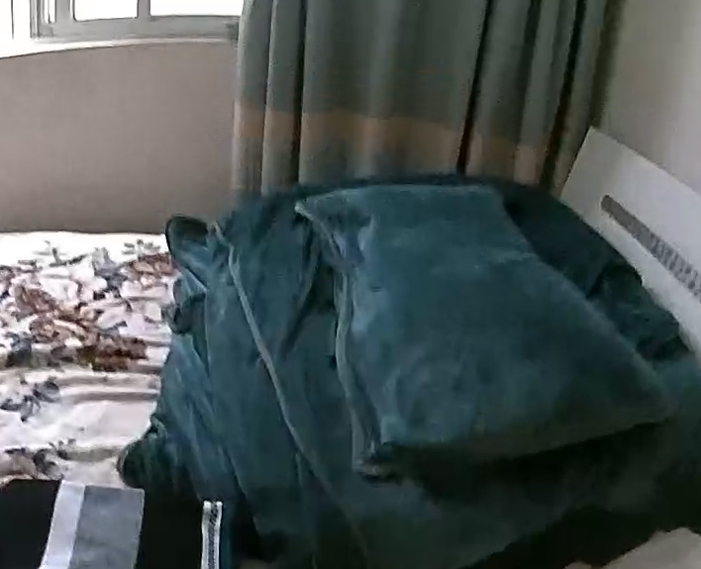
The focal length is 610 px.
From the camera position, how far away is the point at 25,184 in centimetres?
159.7

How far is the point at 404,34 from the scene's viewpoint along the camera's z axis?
1431mm

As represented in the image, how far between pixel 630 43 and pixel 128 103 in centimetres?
129.1

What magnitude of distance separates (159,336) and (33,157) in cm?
87.7

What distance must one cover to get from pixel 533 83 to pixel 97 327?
1.19 metres

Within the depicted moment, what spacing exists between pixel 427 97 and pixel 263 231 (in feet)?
2.08

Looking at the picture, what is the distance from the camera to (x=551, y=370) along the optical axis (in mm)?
711

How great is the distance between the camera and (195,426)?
828mm

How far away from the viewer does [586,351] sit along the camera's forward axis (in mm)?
731

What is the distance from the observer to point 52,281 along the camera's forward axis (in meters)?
1.21

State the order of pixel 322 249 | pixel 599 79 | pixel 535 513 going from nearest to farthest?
1. pixel 535 513
2. pixel 322 249
3. pixel 599 79

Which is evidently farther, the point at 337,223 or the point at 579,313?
the point at 337,223

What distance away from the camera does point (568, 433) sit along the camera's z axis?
0.69 metres

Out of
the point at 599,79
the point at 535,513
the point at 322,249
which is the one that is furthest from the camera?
the point at 599,79

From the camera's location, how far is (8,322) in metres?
1.07

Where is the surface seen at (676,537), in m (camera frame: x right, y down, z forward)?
(0.453, 0.303, 0.692)

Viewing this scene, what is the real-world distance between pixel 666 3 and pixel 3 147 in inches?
68.88

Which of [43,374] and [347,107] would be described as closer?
[43,374]

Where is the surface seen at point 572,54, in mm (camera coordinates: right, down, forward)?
(587, -631, 1470)

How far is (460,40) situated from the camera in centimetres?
143.7

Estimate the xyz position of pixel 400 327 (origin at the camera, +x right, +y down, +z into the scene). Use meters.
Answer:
(0.066, 0.055, 0.809)

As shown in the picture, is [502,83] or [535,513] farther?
[502,83]

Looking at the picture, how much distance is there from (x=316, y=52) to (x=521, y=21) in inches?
20.20
